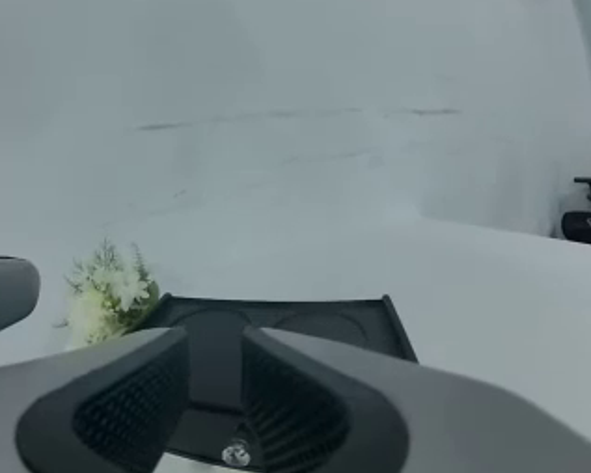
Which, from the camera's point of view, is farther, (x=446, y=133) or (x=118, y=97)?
(x=446, y=133)

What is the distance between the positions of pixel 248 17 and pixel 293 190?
1.203ft

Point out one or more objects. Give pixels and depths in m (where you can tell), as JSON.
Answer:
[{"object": "small round knob", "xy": [233, 457]}, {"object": "box", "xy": [329, 321], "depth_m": 0.261}, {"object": "flowers", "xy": [110, 287], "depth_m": 0.304}]

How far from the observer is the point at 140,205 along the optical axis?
42.8cm

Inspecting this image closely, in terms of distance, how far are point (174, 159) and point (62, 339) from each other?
1.121 feet

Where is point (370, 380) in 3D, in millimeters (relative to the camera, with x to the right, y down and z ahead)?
(22, 40, 78)

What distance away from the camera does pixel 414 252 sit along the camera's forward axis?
0.591m

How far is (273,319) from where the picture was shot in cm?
26.4

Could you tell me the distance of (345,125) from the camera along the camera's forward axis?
625mm

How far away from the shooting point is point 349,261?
564mm

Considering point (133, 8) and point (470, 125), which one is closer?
point (133, 8)

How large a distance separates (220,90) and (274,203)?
246 mm

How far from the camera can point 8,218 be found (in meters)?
0.306

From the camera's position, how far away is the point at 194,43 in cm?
41.2

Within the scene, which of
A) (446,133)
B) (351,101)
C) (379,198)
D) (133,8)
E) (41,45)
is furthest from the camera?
(446,133)

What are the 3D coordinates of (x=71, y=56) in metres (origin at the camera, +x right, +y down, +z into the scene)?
(-0.353, -0.295, 0.305)

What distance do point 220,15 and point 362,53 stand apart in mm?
361

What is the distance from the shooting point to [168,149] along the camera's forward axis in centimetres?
43.2
